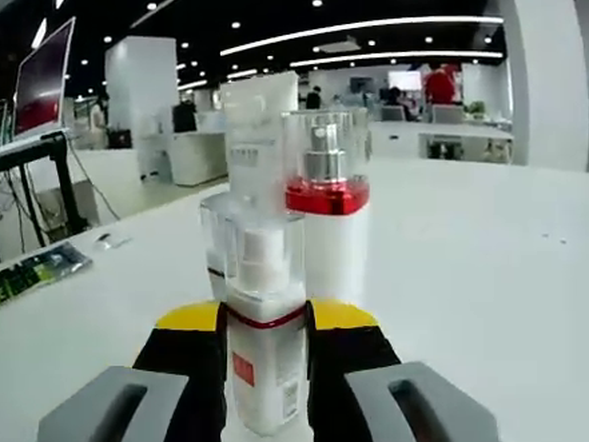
<question>300 cm — is pixel (135,166) closer than that to the camera?</question>
<answer>Yes.</answer>
<question>Calculate the distance from pixel (253,283) to pixel (450,330). Use cm. Number only.</question>
<answer>20</answer>
<question>Distance of pixel (378,44) from the lens? Use cm. Number only.</question>
<answer>470</answer>
<question>Between pixel (253,283) and pixel (450,330), which is at greater depth?</question>
<answer>pixel (450,330)</answer>
<question>Camera distance of pixel (174,76)? Use cm. Number only.</question>
<answer>392</answer>
<question>How far into the scene is pixel (277,351), counting from the camera? Use cm. Number only.</question>
<answer>10</answer>
